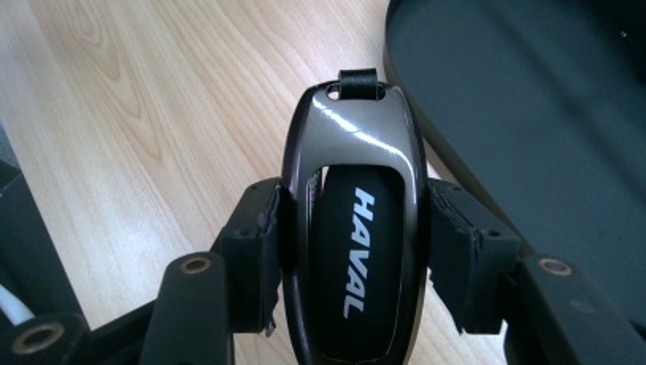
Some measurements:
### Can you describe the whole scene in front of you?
My two black gripper fingers are holding a glossy Haval key fob with a dark metallic frame and a short black strap loop at the top. Below it is a light wood-grain surface, with a large dark tray-like object with a rounded edge at the upper right. At the lower left there is a dark area with part of something white showing.

### Which lies at the greater depth: the black oval tray seen at (543, 138) or the glossy Haval key fob seen at (354, 234)?
The black oval tray

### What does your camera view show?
It shows a shiny dark Haval key fob held between my gripper fingers above a light wood-grain surface.

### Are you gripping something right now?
Yes, I am.

### If you measured from the camera, would the spot at pixel (26, 127) or the spot at pixel (643, 27) be closer?
The spot at pixel (643, 27)

